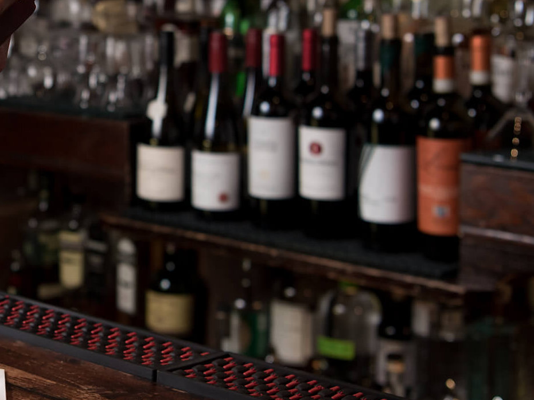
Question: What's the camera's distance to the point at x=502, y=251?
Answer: about 178.1cm

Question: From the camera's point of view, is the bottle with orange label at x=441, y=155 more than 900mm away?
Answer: yes

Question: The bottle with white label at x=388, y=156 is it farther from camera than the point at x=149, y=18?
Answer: no

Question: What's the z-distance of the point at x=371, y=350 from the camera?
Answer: about 209.6cm

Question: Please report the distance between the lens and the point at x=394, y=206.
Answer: about 191.1cm

